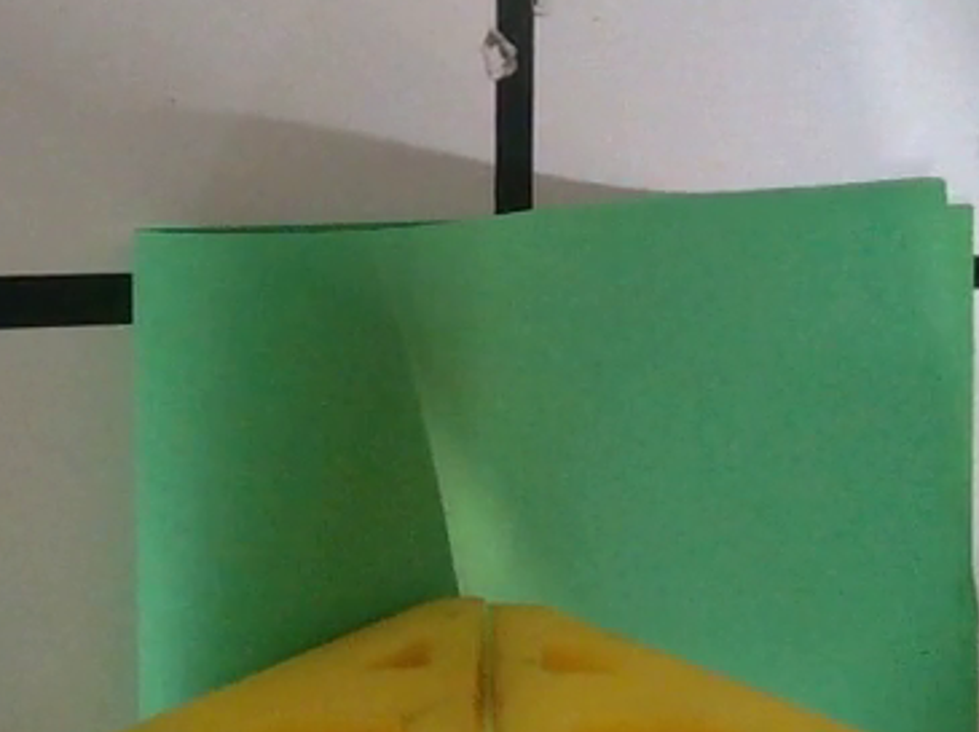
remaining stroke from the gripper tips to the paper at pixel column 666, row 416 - 0.7 inches
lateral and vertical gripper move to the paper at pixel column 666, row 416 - Right 0.7 inches, up 0.5 inches
